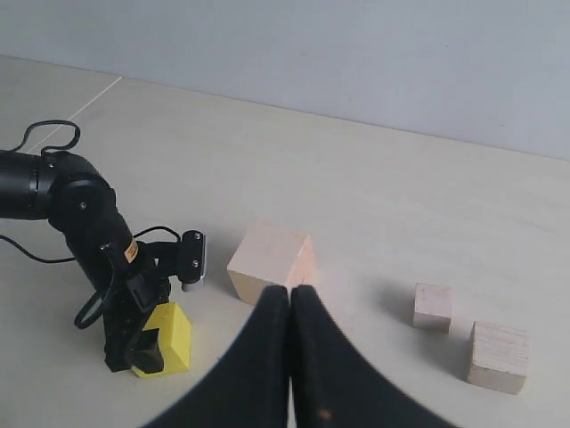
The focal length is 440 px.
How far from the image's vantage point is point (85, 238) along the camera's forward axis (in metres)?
0.444

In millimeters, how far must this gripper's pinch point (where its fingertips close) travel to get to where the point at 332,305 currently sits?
463

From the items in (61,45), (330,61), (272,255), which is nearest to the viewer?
(272,255)

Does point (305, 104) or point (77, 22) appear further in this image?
point (77, 22)

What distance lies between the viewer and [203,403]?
0.220ft

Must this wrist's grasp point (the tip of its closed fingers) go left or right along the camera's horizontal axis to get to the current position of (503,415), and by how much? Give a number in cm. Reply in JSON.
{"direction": "right", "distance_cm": 22.1}

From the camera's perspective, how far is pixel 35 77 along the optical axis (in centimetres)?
115.7

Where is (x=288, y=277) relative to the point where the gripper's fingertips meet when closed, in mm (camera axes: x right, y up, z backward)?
(4, -60, -390)

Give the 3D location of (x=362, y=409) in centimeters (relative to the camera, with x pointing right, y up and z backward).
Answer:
(1.2, -3.1, -6.4)

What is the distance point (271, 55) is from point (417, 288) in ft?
1.640

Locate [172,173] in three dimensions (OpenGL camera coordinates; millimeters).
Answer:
(-204, 43, -805)

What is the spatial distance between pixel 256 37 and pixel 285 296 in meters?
0.756

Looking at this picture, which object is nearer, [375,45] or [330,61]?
[375,45]

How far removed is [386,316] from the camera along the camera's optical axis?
0.542 m

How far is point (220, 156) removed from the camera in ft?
2.673

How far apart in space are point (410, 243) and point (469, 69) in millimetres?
264

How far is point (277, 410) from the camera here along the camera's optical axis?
6.5 cm

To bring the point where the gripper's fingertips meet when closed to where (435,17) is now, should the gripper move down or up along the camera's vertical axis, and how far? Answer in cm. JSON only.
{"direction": "up", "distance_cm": 27.8}

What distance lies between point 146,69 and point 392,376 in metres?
0.860

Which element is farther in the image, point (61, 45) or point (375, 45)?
point (61, 45)

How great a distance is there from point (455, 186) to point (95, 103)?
31.53 inches

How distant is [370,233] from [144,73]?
0.710 meters

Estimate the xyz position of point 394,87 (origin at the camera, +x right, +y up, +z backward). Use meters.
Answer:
(0.182, 0.178, -0.719)

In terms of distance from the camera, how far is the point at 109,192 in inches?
17.88

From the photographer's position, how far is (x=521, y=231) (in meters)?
0.591

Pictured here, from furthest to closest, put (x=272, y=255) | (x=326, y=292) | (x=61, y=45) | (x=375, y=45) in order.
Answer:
(x=61, y=45) → (x=375, y=45) → (x=326, y=292) → (x=272, y=255)

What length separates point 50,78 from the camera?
1.138m
